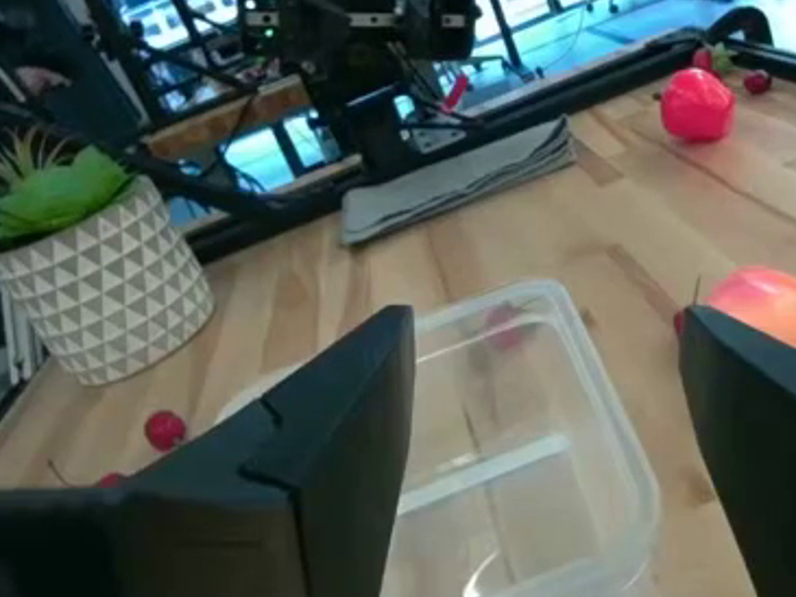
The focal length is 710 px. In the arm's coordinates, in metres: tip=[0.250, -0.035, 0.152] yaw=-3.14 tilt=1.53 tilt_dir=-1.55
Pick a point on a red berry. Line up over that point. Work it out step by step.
Red berry: at (164, 428)
Going straight down, the gripper lands: below the image
Gap right in the image ≈ -0.284 m
Gap up in the image ≈ 0.258 m
Image right, in the arm's axes = (cos(yaw), sin(yaw)) = (cos(-3.14), sin(-3.14)) = (-1.000, -0.002)
Image up, in the arm's axes = (-sin(yaw), cos(yaw)) = (0.002, -1.000)
Move = gap right × image right + gap up × image up = -0.284 × (-1.000, -0.002) + 0.258 × (0.002, -1.000) = (0.285, -0.257) m
Target = tip + move = (0.250, -0.035) + (0.285, -0.257) = (0.535, -0.292) m
Distance to move = √(0.285² + (-0.257)²) = 0.384 m
Lined up before the move (within 0.02 m)? 0.384 ≥ 0.02, so no
